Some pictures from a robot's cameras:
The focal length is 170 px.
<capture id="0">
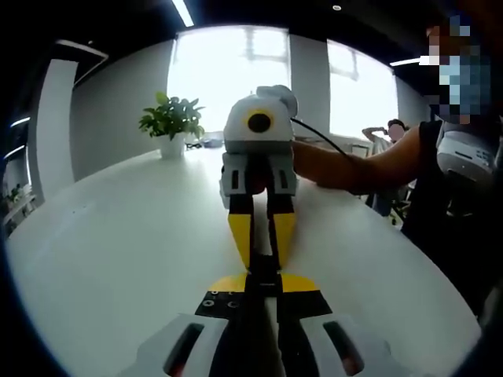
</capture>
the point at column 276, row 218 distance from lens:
149 mm
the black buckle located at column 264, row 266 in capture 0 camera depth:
137 mm
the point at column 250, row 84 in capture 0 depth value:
1896 mm
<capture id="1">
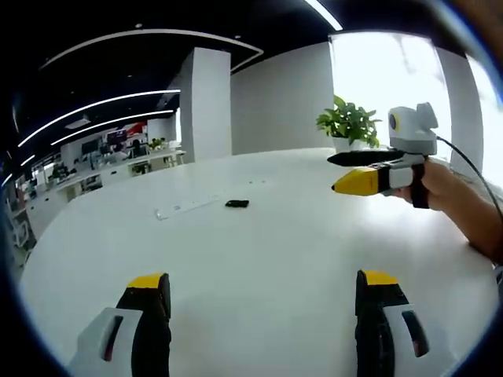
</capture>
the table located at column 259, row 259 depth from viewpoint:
177 mm
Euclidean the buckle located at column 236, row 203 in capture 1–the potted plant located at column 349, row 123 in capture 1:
729 mm
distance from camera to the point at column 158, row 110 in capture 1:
4350 mm
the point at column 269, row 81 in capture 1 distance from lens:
2330 mm
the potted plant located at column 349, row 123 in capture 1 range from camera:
687 mm
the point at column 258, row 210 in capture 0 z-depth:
246 mm
